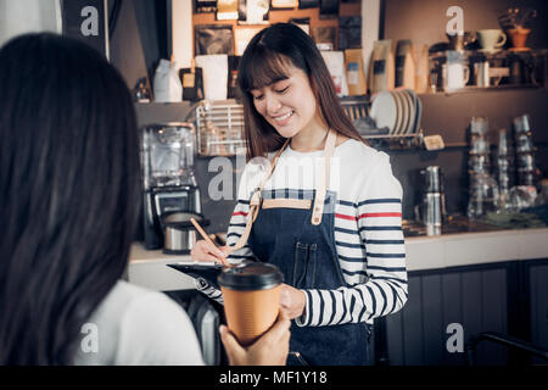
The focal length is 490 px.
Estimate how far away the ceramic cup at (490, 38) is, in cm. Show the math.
Opposite edges: (477, 38), (506, 38)
Actual span ≈ 17.3 cm
Span in pixels = 506 - 477 = 29 px
Distance = focal length × actual span / span in pixels = 490 × 17.3 / 29 = 292.3 cm
